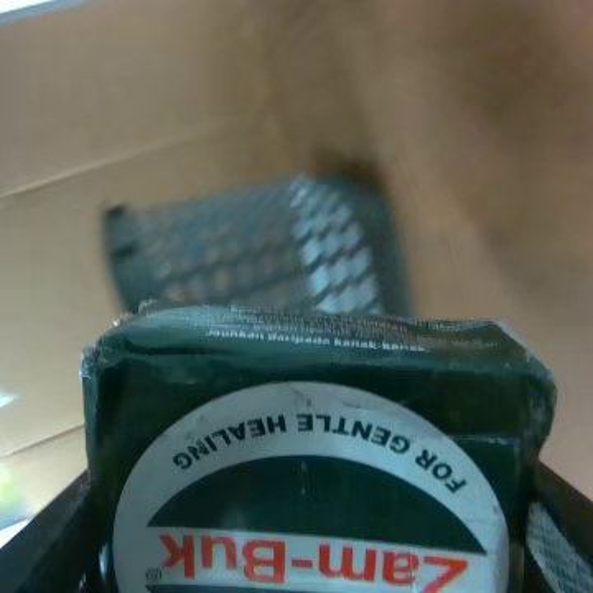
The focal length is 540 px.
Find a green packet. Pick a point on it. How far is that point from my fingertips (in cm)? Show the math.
Where the fingertips would meet: pixel (284, 490), depth ≈ 9.5 cm
Green packet: pixel (313, 442), depth ≈ 7.1 cm
Forward = object depth − fingertip depth = 7.1 − 9.5 = -2.4 cm
Right of the fingertips ≈ 0.4 cm
Down from the fingertips ≈ -1.5 cm
Total distance = √(forward² + right² + down²) = √((-2.4)² + 0.4² + (-1.5)²) = 2.9 cm
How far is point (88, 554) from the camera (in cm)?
6.8
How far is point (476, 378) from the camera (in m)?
0.07
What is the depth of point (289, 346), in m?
0.07
